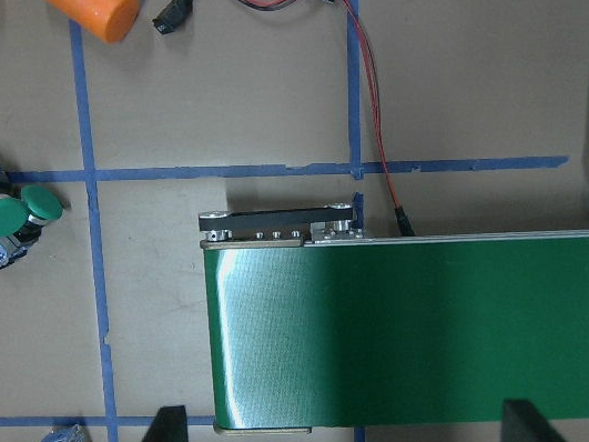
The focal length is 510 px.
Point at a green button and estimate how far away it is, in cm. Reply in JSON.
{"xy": [39, 199], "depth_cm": 44.8}
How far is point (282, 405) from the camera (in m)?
0.415
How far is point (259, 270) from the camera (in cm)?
39.9
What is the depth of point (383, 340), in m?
0.405
